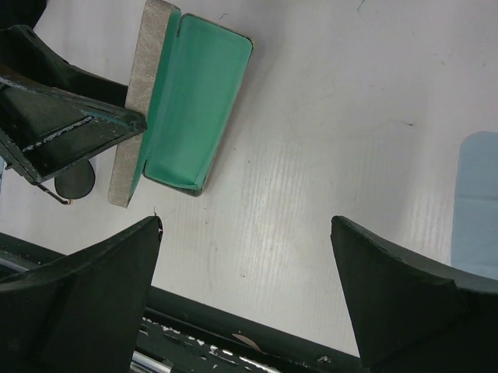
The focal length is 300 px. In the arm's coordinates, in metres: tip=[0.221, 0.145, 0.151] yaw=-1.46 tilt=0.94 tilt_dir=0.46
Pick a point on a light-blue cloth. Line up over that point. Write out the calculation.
Light-blue cloth: at (475, 241)
Going straight down, the gripper lands at: (312, 202)
Offset right in the picture ≈ 0.125 m
Offset up in the picture ≈ -0.025 m
Picture right, in the arm's axes = (cos(yaw), sin(yaw)) = (cos(-1.46), sin(-1.46)) = (0.111, -0.994)
Picture up, in the arm's axes = (-sin(yaw), cos(yaw)) = (0.994, 0.111)
Move = offset right · picture right + offset up · picture up = 0.125 · (0.111, -0.994) + (-0.025) · (0.994, 0.111) = (-0.011, -0.127) m
Target = tip + move = (0.221, 0.145) + (-0.011, -0.127) = (0.210, 0.018) m
Distance to move = √((-0.011)² + (-0.127)²) = 0.127 m
Already lined up (within 0.02 m)? 0.127 ≥ 0.02, so no
